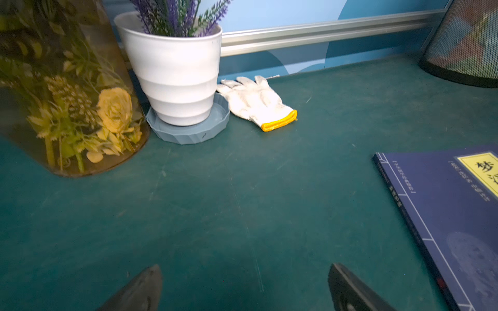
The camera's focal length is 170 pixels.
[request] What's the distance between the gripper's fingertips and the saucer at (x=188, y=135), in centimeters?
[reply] 18.2cm.
